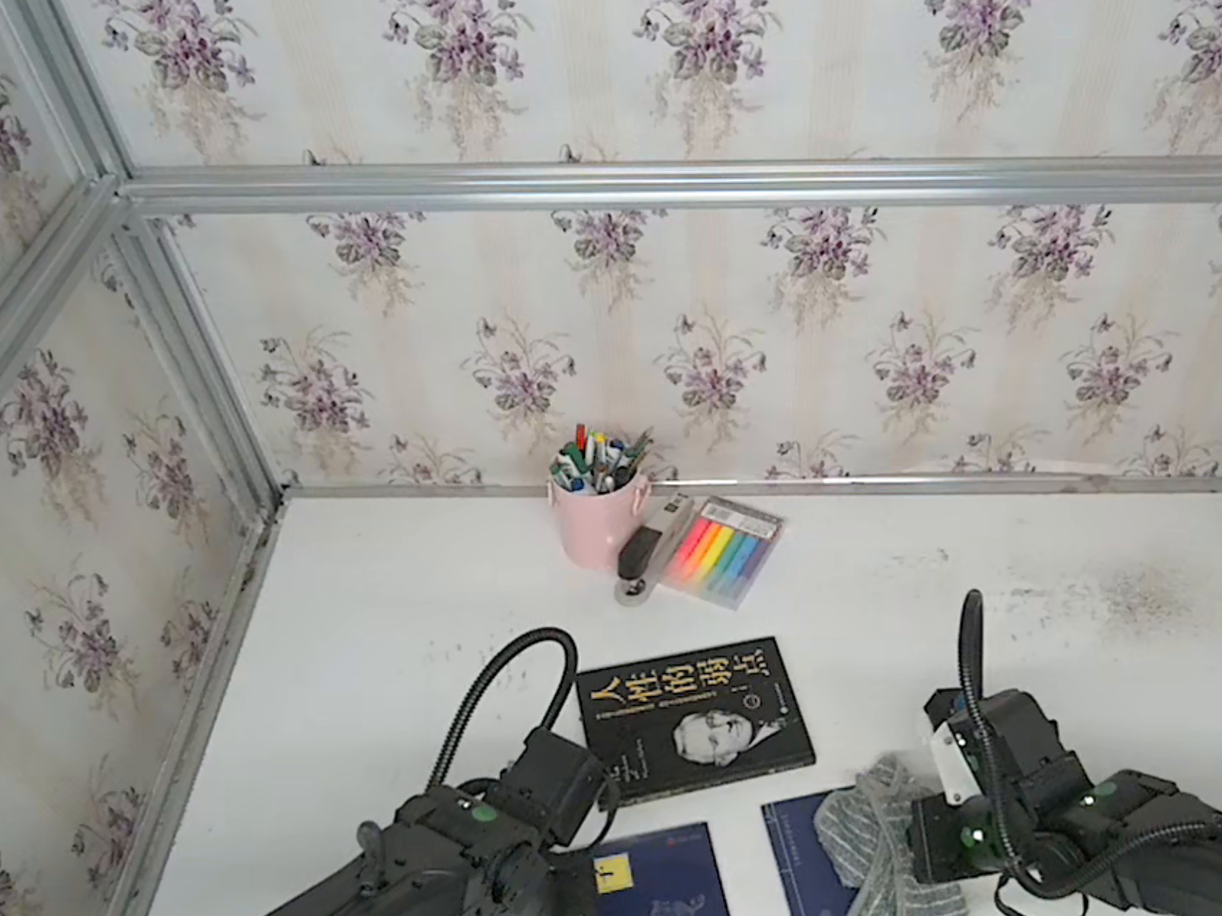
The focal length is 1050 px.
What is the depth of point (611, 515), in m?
1.108
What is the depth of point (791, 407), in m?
1.210
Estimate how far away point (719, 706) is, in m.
1.031
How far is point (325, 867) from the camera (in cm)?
55.7
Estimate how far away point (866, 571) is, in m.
1.165
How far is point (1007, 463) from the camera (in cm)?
129.1
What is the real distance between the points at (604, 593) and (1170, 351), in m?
0.679
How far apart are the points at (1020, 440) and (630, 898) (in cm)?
71.4
